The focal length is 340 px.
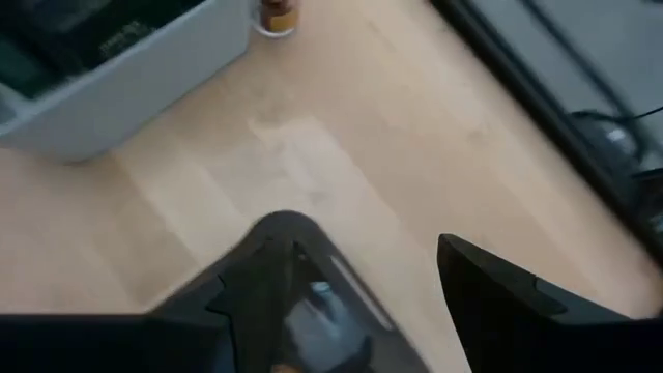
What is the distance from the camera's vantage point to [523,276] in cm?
7.4

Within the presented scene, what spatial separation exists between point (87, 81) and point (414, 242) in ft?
0.787

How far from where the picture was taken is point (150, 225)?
24.5cm

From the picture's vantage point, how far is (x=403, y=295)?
262 millimetres

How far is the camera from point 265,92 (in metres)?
0.275

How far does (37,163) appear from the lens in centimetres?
24.0

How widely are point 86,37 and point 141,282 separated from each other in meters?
0.159

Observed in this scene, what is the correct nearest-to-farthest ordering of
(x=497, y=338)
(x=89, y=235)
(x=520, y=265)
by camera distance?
(x=497, y=338) → (x=89, y=235) → (x=520, y=265)

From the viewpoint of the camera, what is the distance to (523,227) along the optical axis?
11.30 inches

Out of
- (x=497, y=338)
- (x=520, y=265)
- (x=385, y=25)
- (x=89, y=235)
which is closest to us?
(x=497, y=338)

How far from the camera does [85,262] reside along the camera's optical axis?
0.234 metres

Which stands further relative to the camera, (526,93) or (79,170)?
(526,93)

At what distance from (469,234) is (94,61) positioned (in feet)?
0.961

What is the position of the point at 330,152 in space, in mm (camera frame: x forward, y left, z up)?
(275, 3, 30)

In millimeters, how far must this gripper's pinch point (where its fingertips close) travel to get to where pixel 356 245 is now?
157

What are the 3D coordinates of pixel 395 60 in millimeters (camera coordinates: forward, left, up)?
(297, -54, 114)

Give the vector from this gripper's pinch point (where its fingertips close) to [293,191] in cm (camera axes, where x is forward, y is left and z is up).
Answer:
(15.5, 4.3, 1.7)

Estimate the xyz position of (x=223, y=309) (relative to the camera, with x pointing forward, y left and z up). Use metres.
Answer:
(0.060, 0.020, -0.022)

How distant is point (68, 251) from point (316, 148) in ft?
0.631

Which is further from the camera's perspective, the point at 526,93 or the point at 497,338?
the point at 526,93

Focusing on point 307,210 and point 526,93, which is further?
point 526,93

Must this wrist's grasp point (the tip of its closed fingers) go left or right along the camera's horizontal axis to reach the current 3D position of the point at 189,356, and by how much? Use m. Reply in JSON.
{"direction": "left", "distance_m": 0.030}

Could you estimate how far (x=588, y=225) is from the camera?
0.971 ft

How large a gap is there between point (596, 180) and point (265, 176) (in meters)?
0.286

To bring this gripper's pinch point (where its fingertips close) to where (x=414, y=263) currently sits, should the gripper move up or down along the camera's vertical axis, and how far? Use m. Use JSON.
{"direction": "down", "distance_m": 0.041}

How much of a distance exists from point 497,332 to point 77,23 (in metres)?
0.235

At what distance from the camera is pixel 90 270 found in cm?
23.3
